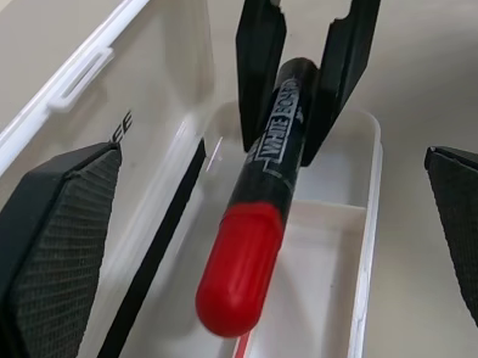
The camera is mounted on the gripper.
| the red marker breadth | 17 mm |
